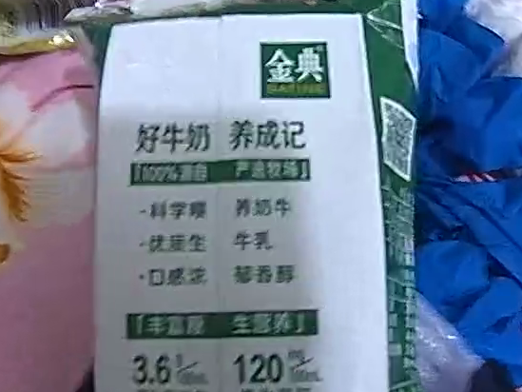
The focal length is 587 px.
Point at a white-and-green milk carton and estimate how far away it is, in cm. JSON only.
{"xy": [261, 301], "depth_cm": 9.8}
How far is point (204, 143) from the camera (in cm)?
10.8
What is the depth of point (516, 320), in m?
0.139
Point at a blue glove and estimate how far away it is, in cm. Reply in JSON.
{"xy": [489, 177], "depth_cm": 15.4}
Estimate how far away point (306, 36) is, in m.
0.114
